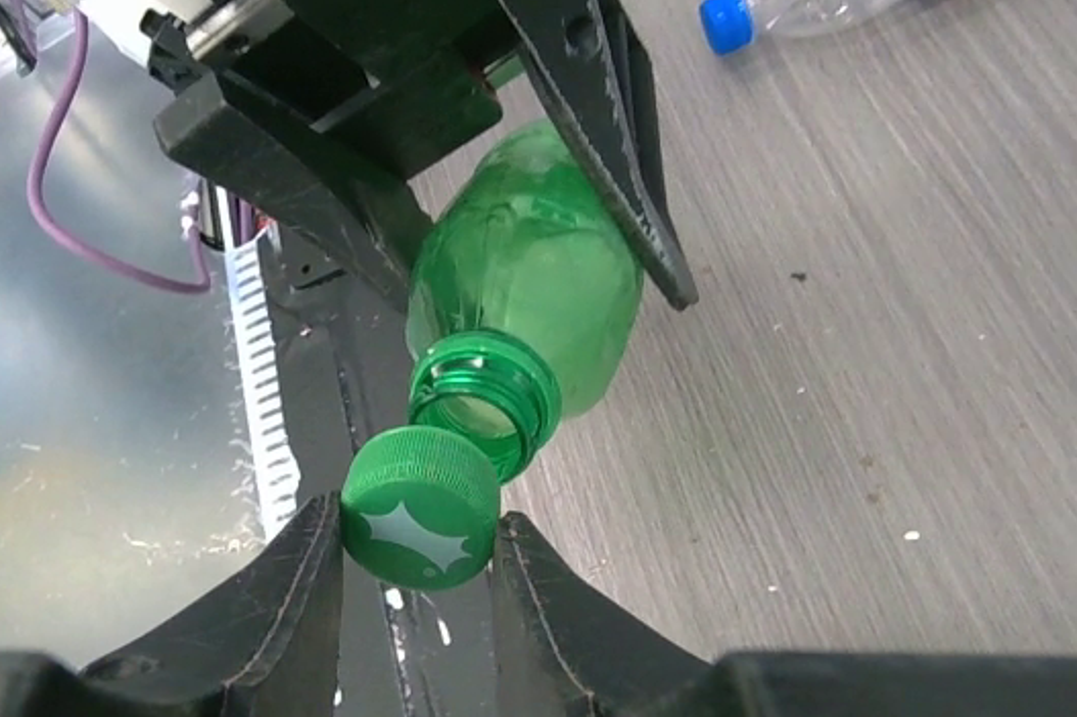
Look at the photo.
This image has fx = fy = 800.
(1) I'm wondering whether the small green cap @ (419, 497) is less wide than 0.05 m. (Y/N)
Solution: Y
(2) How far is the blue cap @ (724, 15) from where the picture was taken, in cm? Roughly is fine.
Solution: Depth: 41 cm.
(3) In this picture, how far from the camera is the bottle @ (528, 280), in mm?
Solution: 179 mm from the camera.
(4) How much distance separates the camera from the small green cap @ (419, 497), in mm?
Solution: Looks like 135 mm.
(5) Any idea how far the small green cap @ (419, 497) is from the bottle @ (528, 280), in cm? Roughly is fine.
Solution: Around 7 cm.
